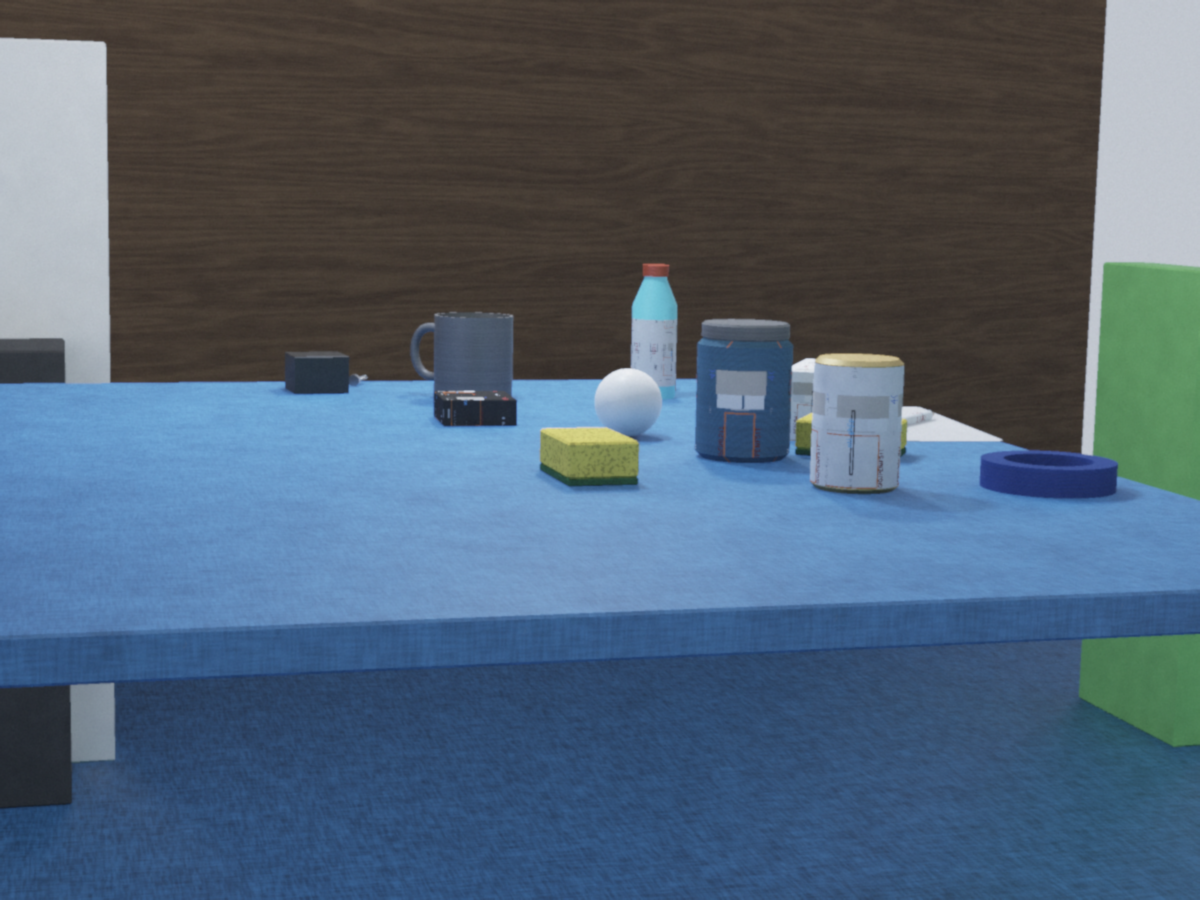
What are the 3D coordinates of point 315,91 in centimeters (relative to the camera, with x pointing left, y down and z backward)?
(74.6, -94.0, -514.5)

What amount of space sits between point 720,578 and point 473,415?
769 mm

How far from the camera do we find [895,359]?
5.328ft

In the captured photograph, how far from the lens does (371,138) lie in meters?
5.268

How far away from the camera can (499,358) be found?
220.1 cm

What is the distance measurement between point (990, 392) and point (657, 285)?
4.895 meters

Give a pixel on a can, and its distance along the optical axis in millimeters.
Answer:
(856, 423), 1605 millimeters

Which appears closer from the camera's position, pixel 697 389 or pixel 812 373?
pixel 697 389

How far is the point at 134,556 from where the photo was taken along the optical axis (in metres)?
1.295

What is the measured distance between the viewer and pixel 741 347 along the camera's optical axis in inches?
69.35

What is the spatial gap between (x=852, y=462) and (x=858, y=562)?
292mm

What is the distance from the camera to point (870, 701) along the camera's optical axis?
4232mm

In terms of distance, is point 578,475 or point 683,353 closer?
point 578,475

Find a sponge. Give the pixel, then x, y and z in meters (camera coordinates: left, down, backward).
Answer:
[589,456], at (0.009, 0.005, -1.625)

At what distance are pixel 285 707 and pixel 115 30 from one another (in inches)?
70.30

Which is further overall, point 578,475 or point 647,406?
point 647,406

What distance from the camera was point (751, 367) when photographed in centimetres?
176.3

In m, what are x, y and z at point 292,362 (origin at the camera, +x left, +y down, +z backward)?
(0.353, -0.100, -2.254)

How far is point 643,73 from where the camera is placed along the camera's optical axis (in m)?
5.822
